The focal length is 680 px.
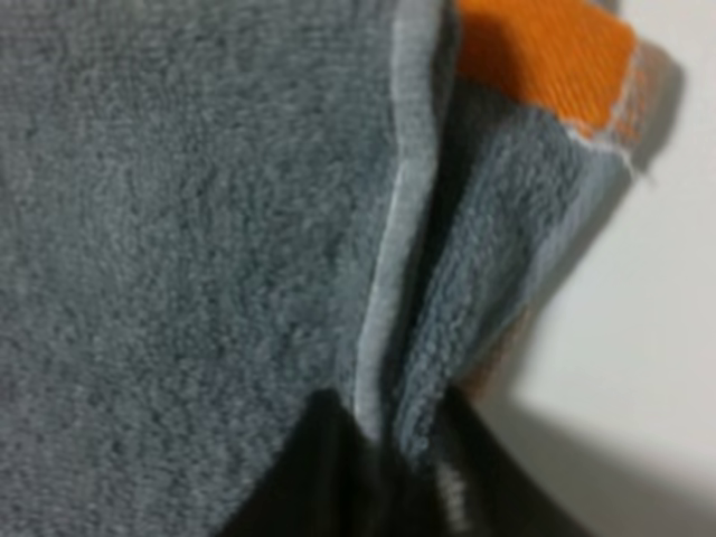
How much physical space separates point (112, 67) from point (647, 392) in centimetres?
10.5

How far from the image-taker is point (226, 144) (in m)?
0.11

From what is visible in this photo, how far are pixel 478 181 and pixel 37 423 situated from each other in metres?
0.09

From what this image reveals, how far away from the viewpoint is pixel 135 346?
12.3 centimetres

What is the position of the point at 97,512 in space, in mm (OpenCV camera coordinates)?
(-49, 46, 130)

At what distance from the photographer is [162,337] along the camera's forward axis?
0.400 feet

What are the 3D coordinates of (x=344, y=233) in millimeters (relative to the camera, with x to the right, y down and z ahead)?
(-3, -6, 115)

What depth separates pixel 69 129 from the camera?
12.1 cm

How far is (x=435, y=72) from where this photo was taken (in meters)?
0.10

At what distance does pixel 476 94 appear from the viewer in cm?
10.8

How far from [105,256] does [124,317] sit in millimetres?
11

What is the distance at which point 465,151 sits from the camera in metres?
0.11

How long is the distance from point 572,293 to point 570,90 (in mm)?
33

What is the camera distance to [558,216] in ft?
0.35

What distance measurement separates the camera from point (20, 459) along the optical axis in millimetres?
131

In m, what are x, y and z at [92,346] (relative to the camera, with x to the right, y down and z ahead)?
(-0.049, 0.014, 0.125)

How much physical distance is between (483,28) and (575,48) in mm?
14

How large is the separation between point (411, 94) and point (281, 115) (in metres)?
0.02
